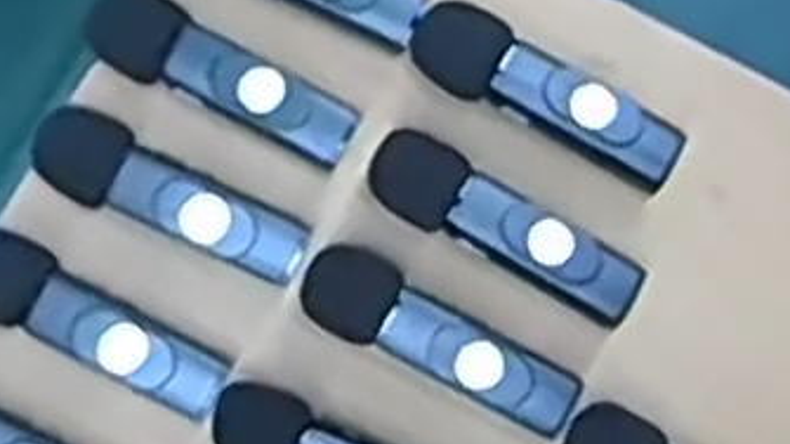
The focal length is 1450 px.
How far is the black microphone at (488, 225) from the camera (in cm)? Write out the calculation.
Opposite edges: (376, 151), (634, 300)
True size across the line of sight: about 6.7 cm
Apparent size = sqrt((634 - 376)^2 + (300 - 151)^2) = 298 px
Distance from the camera = focal length * true size / apparent size = 1450 * 6.7 / 298 = 32.6 cm
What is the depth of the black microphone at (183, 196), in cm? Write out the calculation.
Opposite edges: (37, 132), (300, 263)
True size across the line of sight: about 6.6 cm
Apparent size = sqrt((300 - 37)^2 + (263 - 132)^2) = 294 px
Distance from the camera = focal length * true size / apparent size = 1450 * 6.6 / 294 = 32.6 cm
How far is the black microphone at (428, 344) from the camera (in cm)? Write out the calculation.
Opposite edges: (305, 271), (575, 407)
True size across the line of sight: about 6.7 cm
Apparent size = sqrt((575 - 305)^2 + (407 - 271)^2) = 302 px
Distance from the camera = focal length * true size / apparent size = 1450 * 6.7 / 302 = 32.2 cm
